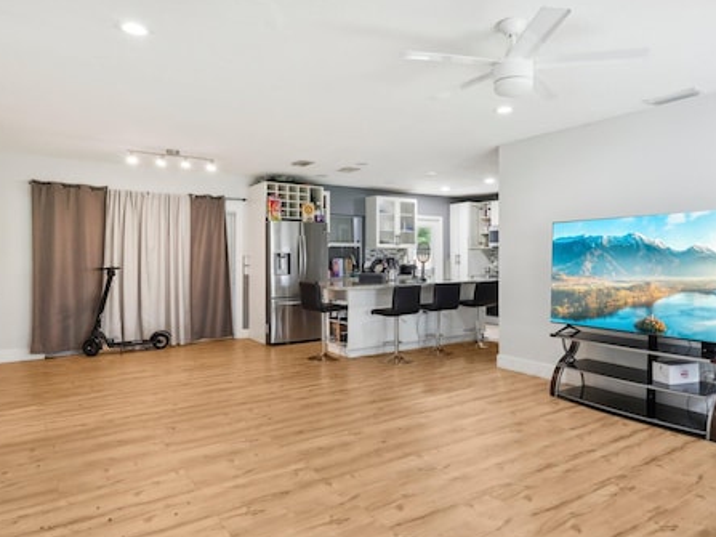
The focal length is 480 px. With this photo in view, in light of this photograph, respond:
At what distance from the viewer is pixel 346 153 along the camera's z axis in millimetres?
5923

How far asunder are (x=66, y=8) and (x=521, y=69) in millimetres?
2391

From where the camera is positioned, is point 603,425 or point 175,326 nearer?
point 603,425

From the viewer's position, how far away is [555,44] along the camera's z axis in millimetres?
2771

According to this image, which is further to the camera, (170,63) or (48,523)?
(170,63)

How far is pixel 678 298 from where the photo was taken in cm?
353

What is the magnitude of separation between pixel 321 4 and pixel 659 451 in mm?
3493

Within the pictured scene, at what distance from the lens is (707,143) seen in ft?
12.0

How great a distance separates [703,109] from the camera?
3673 millimetres

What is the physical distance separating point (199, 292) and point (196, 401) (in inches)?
125

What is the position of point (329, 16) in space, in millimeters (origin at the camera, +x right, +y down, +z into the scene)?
(-148, -1339, 2556)

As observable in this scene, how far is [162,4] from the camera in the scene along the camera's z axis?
8.11 ft

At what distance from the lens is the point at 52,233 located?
650 centimetres

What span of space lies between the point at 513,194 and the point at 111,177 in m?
5.38

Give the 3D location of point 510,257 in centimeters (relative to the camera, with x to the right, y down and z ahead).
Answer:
(171, -13, 531)

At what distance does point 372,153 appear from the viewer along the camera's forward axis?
5.90m

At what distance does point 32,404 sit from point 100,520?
2.53 metres

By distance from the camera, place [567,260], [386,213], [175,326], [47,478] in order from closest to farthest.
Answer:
[47,478]
[567,260]
[175,326]
[386,213]

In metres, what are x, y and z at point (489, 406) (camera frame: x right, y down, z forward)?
(1.15, 1.19, 4.17)

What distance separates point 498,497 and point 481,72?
270 centimetres

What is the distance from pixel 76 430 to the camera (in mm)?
3868

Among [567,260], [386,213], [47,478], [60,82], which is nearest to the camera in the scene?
[47,478]
